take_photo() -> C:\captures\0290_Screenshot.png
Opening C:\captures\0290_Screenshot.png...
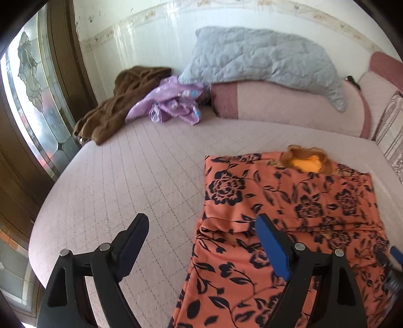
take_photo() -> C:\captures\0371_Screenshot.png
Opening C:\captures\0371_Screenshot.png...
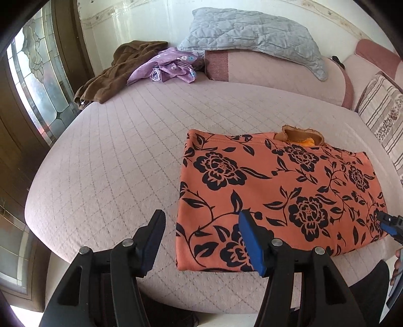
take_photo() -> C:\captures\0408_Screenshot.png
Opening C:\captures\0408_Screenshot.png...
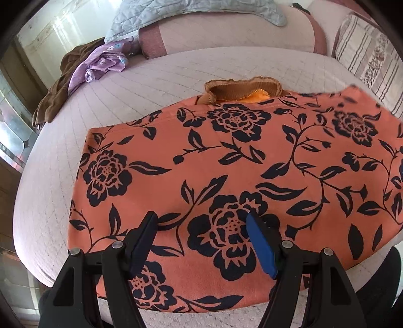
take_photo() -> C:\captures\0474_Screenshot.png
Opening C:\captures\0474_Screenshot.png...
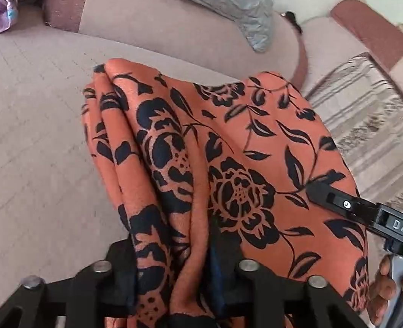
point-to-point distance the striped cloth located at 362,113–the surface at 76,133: 83.2 centimeters
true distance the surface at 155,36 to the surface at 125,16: 9.4 centimeters
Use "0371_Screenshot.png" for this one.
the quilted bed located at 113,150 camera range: 31.9 centimeters
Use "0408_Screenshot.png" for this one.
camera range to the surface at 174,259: 11.0 centimeters
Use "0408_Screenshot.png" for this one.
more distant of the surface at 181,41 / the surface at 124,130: the surface at 181,41
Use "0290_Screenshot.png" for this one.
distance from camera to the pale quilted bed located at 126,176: 36.3 centimeters
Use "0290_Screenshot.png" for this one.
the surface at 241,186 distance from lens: 28.5 centimeters
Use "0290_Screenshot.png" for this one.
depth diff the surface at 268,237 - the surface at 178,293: -9.3 centimeters
